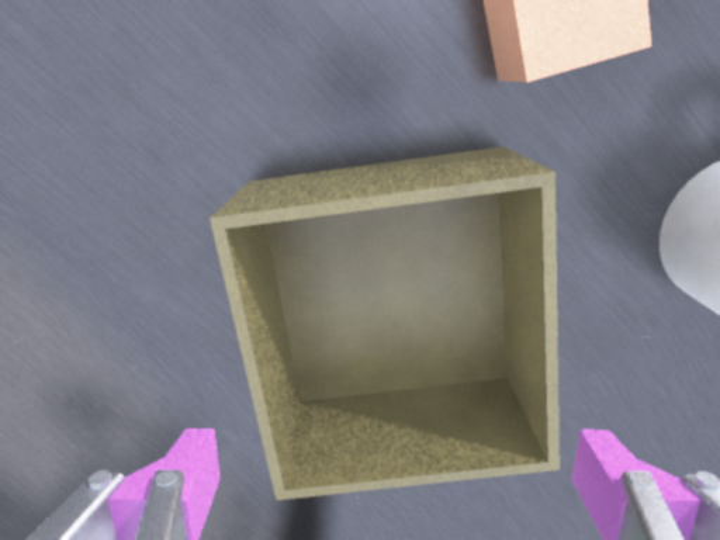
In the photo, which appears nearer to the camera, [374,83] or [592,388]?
[374,83]

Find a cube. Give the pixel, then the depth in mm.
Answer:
(561, 34), 193 mm

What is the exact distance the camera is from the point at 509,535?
0.332m

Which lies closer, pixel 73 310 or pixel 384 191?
pixel 384 191

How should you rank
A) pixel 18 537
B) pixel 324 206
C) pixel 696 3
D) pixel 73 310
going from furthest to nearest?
pixel 18 537 → pixel 73 310 → pixel 696 3 → pixel 324 206

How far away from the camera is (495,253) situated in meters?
0.265

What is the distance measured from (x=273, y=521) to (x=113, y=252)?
0.186 metres

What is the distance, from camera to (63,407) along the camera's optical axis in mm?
302

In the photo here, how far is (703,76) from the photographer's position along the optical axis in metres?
0.240

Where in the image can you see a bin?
[398,319]

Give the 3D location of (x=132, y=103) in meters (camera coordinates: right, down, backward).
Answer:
(-0.102, -0.075, -0.245)

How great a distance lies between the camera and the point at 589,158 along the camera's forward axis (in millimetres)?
252

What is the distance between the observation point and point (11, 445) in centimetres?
31.1

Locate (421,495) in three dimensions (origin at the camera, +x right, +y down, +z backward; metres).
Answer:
(0.036, 0.133, -0.319)

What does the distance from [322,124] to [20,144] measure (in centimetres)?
14.0

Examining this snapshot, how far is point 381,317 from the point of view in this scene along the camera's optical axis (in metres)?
0.277

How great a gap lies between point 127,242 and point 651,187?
0.254 meters

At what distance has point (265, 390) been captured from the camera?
0.219 meters

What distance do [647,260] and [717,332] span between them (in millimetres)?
61
